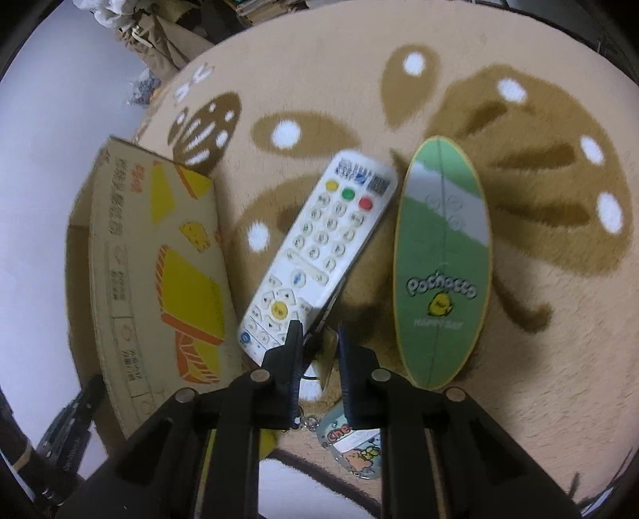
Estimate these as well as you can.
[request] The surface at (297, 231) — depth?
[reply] 14.1 centimetres
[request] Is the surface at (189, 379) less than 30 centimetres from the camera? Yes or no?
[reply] yes
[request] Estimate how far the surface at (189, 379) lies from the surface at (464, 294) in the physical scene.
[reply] 16.0 centimetres
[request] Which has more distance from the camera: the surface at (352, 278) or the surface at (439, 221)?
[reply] the surface at (352, 278)
